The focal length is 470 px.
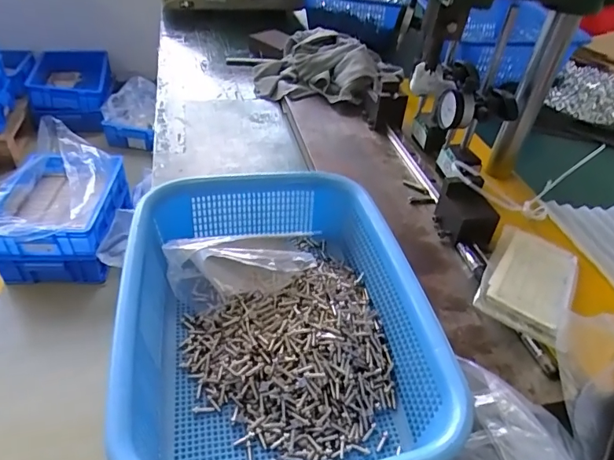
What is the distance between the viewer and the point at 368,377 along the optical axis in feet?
1.152

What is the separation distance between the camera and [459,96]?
17.92 inches

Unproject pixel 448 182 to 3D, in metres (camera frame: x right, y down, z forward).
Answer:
(0.142, -0.048, 0.470)

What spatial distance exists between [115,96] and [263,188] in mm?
1985

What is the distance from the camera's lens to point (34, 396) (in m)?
1.207

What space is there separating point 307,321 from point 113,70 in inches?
101.56

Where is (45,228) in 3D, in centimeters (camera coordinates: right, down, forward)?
(-75.7, -0.3, 136.2)

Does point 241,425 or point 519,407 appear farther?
point 241,425

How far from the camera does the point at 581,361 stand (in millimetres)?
339

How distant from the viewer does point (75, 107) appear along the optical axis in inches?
90.15

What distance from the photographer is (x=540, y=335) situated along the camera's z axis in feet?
1.175

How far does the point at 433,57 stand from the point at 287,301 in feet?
0.935

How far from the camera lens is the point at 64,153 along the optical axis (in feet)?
5.243

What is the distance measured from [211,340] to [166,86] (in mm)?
566

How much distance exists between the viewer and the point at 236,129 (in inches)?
26.78

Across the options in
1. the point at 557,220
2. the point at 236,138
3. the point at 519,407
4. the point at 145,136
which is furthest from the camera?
the point at 145,136

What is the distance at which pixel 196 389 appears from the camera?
0.352 m

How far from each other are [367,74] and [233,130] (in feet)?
0.692

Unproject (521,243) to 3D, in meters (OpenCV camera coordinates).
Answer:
(0.210, 0.014, 0.461)

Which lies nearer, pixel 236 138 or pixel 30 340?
pixel 236 138

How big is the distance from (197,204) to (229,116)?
298 mm

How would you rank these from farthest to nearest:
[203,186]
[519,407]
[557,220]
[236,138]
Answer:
[236,138] → [557,220] → [203,186] → [519,407]
